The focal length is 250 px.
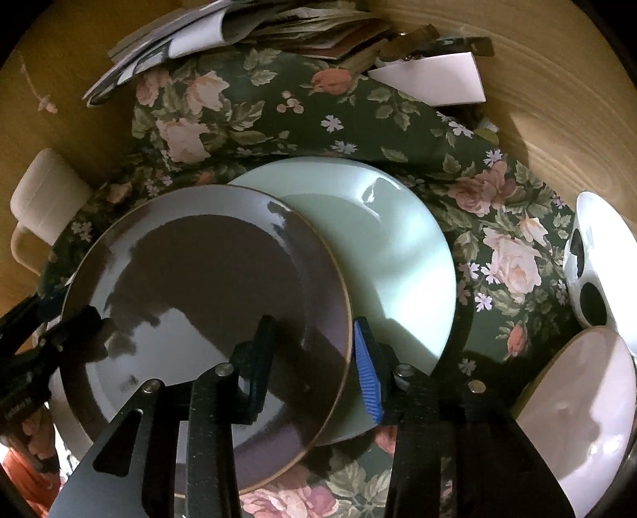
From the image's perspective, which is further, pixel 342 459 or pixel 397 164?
pixel 397 164

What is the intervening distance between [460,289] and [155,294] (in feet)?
0.627

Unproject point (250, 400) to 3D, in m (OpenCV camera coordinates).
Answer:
(-0.019, 0.042, 0.066)

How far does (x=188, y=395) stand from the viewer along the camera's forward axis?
0.218 feet

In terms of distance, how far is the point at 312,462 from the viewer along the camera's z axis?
0.325ft

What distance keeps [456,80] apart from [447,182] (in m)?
0.072

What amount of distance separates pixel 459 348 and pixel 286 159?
16.6 centimetres

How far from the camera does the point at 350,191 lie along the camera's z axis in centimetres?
15.9

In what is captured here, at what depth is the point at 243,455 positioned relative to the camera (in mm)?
81

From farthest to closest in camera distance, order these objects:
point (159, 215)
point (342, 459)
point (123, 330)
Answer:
1. point (159, 215)
2. point (123, 330)
3. point (342, 459)

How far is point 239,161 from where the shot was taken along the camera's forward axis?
0.598ft

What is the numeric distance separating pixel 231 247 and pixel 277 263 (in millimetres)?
33

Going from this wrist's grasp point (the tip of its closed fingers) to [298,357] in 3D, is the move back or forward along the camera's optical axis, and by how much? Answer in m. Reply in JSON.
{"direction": "back", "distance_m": 0.019}

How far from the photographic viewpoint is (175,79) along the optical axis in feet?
0.371

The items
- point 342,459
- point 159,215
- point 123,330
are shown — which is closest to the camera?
point 342,459

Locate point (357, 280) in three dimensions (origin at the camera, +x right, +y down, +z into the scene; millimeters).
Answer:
(26, 10, 141)

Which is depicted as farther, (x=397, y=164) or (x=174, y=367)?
(x=397, y=164)

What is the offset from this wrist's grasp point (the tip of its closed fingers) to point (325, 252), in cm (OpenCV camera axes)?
(0.6, -4.3, 0.5)

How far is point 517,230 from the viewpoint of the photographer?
14.2cm

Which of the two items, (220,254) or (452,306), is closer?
(452,306)

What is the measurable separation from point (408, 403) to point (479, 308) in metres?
0.092

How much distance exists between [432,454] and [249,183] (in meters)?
0.184

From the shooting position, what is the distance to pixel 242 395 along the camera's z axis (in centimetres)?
6.8

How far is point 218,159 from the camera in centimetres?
17.7

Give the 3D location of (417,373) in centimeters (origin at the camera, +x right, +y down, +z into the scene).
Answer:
(3.6, 3.8, 7.4)

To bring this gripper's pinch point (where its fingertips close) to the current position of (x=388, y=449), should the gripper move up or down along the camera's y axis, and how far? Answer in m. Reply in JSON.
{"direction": "down", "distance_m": 0.060}

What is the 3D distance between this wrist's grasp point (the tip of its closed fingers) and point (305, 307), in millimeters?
15
